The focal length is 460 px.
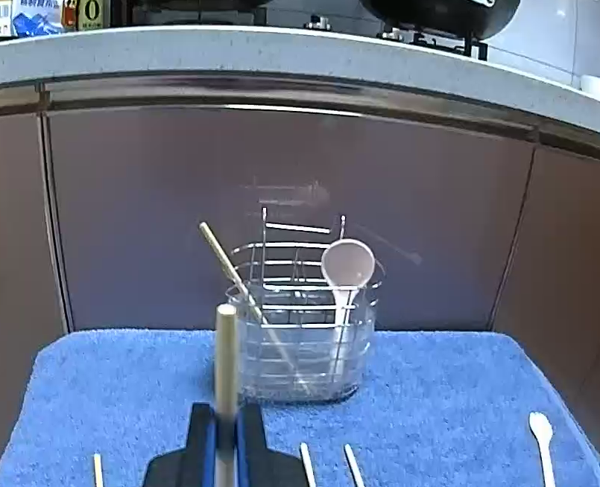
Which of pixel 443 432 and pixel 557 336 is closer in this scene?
pixel 443 432

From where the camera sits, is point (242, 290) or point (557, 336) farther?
point (557, 336)

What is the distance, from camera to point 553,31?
102.7 cm

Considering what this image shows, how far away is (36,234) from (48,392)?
18.1 cm

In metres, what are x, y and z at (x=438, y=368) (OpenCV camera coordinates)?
(0.167, 0.142, 0.509)

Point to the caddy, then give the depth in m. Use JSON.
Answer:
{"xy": [305, 345], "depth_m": 0.409}

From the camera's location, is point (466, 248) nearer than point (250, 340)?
No

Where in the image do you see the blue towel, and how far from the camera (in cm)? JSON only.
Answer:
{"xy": [443, 389], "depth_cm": 47.5}

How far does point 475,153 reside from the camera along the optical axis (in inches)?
20.07

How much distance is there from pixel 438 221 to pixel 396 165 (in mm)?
91

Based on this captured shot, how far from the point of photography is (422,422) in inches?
16.73

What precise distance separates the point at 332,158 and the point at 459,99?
0.16 m

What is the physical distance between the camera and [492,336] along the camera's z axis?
0.58 m

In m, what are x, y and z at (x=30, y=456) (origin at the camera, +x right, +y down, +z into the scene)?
(-0.234, 0.186, 0.319)

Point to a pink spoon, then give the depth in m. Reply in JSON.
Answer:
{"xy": [347, 266], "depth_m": 0.432}

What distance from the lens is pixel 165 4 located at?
64.1cm

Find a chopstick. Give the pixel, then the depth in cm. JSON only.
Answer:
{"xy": [224, 382], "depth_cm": 12.0}

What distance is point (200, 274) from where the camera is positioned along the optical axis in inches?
20.23

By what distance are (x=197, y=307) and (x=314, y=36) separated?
1.087 ft

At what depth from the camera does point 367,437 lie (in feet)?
1.32

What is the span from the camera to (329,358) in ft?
1.37
